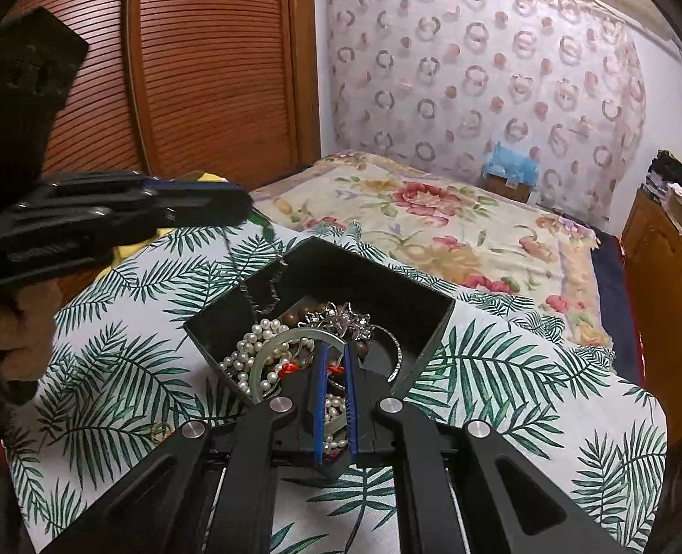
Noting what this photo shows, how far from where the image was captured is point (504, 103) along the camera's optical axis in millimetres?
1337

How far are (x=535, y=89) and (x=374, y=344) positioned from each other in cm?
196.1

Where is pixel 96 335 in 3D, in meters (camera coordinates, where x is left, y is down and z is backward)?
(0.269, 0.064, -0.218)

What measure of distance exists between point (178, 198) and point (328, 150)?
7.908ft

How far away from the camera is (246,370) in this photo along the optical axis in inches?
7.34

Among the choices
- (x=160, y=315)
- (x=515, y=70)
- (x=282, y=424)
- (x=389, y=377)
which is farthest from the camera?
(x=515, y=70)

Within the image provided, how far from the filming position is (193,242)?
0.35m

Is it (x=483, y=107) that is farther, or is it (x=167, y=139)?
(x=483, y=107)

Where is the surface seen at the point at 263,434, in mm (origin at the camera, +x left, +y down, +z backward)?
(20, 42, -64)

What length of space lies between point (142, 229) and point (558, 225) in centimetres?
130.6

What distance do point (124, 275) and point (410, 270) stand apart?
616 millimetres

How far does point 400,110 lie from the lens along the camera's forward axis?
174.3 centimetres

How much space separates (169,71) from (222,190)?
92.2cm

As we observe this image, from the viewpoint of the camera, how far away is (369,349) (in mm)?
210

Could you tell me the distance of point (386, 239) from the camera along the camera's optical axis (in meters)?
0.83

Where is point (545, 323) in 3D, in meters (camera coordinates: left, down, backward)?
(-0.455, 0.101, -0.501)

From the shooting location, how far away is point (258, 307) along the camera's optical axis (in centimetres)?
21.1

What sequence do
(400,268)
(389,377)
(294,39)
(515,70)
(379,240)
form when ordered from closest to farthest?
(389,377) → (400,268) → (379,240) → (294,39) → (515,70)

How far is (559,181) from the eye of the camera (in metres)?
1.38

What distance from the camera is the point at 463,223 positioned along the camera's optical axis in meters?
0.92

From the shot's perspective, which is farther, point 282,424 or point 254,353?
point 254,353

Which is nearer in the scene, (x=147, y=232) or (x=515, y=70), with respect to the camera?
(x=147, y=232)

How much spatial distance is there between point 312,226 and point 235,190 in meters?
0.78
